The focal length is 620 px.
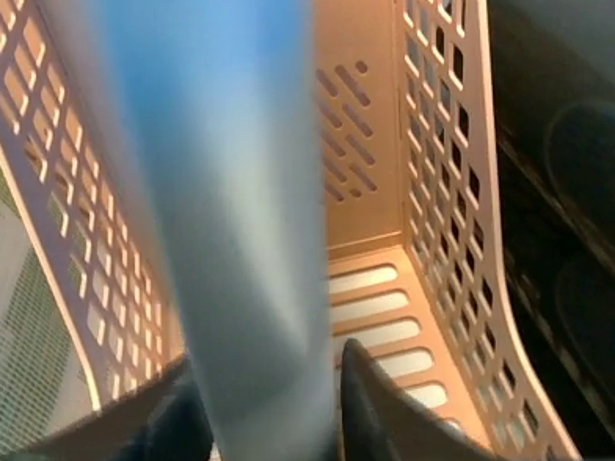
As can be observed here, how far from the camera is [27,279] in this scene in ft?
0.90

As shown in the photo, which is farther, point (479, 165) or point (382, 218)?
point (382, 218)

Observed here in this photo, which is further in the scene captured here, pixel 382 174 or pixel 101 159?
pixel 382 174

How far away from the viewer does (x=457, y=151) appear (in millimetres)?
265

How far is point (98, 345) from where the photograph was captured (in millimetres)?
257

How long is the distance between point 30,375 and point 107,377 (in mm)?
168

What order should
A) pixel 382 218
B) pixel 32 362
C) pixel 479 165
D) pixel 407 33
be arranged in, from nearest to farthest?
pixel 479 165
pixel 32 362
pixel 407 33
pixel 382 218

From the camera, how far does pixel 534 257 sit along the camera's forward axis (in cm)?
23.8

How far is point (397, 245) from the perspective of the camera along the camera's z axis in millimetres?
396

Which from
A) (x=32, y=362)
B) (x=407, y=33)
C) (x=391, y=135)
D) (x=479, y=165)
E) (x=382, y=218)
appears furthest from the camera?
(x=382, y=218)

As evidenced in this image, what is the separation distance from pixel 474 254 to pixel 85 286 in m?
0.17

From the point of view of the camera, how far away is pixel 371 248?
39.5 centimetres

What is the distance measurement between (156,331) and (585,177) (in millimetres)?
239

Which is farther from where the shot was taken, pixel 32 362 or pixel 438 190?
pixel 438 190

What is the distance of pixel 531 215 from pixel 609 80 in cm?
5.8

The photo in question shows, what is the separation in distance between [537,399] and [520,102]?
10.9 cm

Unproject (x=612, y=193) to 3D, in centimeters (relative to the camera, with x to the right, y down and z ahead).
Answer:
(9.1, -1.1, 18.4)

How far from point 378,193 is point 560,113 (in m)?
0.16

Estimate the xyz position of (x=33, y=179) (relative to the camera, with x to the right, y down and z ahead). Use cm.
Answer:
(-10.2, -1.9, 22.9)

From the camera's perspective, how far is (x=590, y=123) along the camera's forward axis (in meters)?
0.20

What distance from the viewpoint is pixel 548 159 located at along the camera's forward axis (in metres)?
0.22

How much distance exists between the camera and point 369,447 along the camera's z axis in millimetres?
93

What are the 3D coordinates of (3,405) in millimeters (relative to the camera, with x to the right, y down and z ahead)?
(-122, 70, 239)
